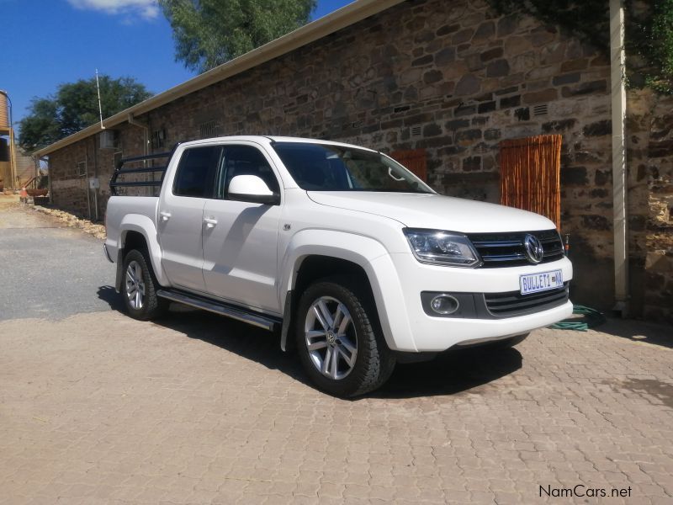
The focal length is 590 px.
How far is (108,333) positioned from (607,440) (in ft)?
15.3

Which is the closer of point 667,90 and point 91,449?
point 91,449

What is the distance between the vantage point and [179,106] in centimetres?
1498

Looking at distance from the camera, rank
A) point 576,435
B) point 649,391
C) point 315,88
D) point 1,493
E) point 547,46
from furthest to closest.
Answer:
1. point 315,88
2. point 547,46
3. point 649,391
4. point 576,435
5. point 1,493

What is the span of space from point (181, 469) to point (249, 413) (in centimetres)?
80

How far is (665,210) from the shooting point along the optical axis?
5.77 m

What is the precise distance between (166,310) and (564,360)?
13.1 feet

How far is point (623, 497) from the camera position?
276 cm

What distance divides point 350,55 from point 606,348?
6414 millimetres

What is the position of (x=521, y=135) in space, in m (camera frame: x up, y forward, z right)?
(1.41, 7.18, 2.25)

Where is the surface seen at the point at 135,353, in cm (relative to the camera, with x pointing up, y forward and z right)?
(-90, 523, -177)

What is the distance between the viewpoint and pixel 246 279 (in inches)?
187

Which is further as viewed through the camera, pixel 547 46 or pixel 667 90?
pixel 547 46

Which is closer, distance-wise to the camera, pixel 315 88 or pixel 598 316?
pixel 598 316

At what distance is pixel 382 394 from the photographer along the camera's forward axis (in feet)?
13.7

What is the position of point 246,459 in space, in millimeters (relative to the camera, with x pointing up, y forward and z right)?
(-1110, 3180, -486)

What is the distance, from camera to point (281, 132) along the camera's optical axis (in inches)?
456

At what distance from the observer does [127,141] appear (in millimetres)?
18234

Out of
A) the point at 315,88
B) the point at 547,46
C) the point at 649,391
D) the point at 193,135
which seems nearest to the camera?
the point at 649,391

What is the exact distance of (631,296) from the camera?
6.20 m

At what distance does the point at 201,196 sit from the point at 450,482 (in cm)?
356

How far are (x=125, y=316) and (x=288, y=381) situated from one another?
3071mm

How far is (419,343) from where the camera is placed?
3.61 m
